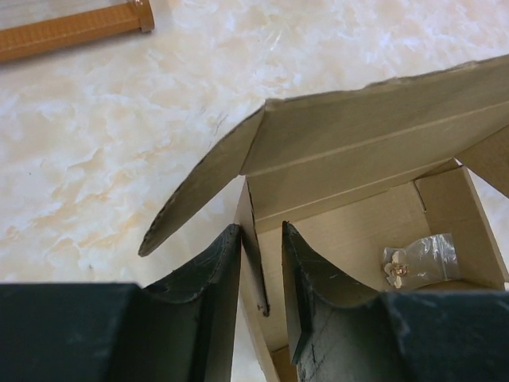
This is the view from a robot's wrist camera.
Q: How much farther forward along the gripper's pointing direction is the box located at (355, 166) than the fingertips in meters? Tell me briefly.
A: About 0.034 m, forward only.
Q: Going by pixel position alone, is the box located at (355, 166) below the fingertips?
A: No.
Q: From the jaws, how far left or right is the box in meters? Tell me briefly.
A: 0.050 m right, approximately.
